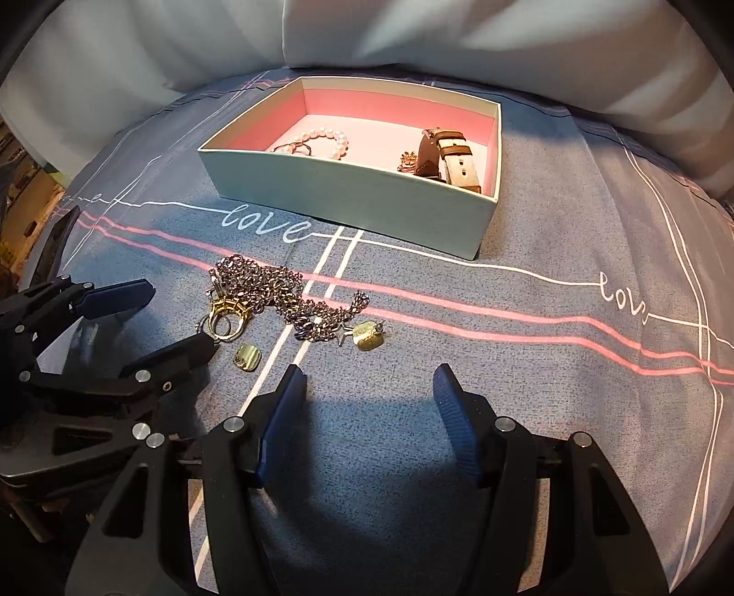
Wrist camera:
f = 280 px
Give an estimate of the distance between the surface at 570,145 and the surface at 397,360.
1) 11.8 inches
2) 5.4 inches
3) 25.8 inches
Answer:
1
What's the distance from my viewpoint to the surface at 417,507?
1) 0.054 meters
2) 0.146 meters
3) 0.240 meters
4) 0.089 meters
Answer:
4
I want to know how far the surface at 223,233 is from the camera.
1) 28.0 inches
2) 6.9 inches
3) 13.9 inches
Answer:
2
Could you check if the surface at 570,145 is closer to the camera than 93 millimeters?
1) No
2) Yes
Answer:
1
